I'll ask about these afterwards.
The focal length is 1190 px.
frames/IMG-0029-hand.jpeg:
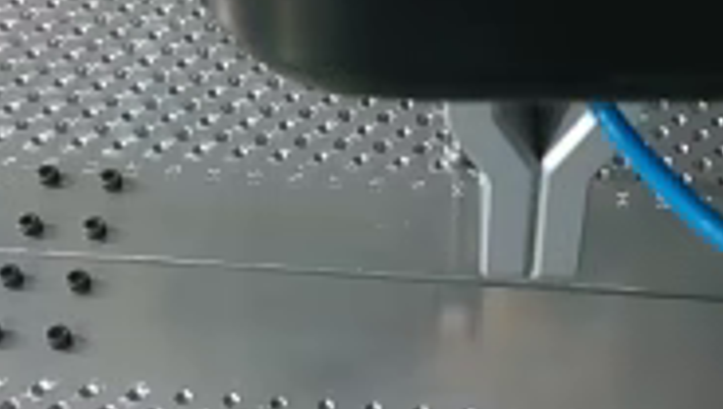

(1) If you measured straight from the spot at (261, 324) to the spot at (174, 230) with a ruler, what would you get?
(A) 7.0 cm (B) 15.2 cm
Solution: (A) 7.0 cm
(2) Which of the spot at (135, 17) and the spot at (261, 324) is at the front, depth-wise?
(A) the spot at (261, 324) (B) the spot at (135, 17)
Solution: (A) the spot at (261, 324)
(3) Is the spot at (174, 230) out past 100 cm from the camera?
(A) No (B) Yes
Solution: (A) No
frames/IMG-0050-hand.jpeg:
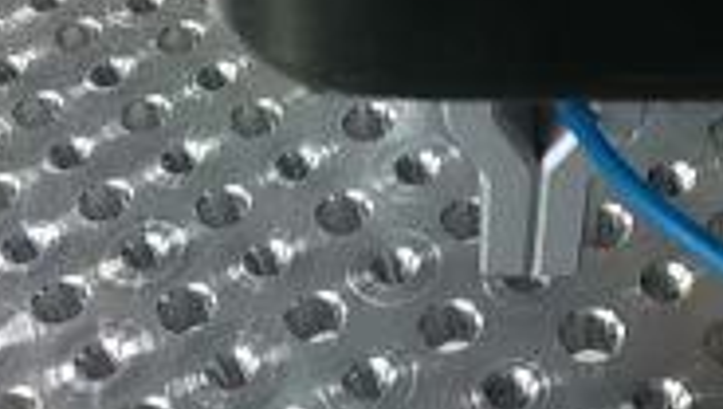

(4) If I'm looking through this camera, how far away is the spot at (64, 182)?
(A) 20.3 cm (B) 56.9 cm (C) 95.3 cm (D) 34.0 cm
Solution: (A) 20.3 cm
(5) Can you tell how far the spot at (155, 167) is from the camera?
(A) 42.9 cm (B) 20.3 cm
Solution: (B) 20.3 cm
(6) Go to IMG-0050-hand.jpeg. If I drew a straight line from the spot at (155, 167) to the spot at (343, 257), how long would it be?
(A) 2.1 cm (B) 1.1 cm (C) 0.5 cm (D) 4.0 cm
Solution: (D) 4.0 cm
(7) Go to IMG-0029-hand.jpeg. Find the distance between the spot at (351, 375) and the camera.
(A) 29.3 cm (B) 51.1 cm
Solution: (B) 51.1 cm
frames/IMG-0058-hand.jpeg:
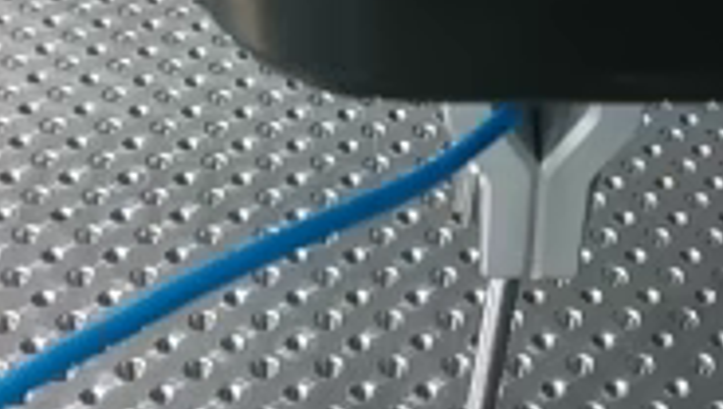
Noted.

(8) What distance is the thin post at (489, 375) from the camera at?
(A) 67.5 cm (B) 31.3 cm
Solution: (B) 31.3 cm
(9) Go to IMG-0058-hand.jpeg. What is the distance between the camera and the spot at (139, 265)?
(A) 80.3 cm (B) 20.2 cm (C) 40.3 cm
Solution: (C) 40.3 cm
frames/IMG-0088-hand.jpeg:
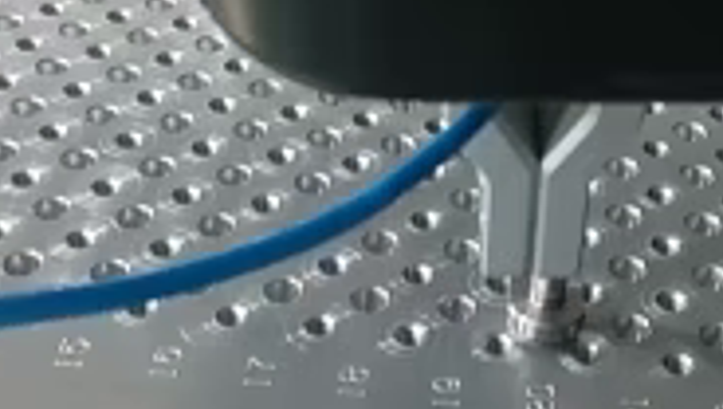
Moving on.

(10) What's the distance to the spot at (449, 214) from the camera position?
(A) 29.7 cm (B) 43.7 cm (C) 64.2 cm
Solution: (A) 29.7 cm
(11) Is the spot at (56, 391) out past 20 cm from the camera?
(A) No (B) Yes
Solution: (B) Yes
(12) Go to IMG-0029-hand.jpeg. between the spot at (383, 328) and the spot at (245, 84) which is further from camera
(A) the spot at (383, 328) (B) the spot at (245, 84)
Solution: (B) the spot at (245, 84)
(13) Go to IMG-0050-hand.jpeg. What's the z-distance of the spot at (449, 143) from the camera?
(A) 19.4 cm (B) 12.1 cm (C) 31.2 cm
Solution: (A) 19.4 cm
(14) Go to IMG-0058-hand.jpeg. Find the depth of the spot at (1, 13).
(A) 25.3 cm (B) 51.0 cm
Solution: (B) 51.0 cm
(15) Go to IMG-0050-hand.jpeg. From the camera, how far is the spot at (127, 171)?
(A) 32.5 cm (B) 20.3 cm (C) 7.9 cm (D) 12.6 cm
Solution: (B) 20.3 cm
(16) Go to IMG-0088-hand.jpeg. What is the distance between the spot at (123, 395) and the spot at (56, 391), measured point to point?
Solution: 1.4 cm
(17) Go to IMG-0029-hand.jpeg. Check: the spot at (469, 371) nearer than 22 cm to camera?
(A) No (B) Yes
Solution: (A) No
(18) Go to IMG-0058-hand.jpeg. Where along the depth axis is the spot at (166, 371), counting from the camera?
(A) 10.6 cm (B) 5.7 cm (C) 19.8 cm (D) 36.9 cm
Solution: (D) 36.9 cm
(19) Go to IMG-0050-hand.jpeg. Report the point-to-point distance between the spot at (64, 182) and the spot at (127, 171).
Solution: 1.1 cm
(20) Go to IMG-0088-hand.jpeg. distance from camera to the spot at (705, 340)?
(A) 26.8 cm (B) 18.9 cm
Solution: (A) 26.8 cm
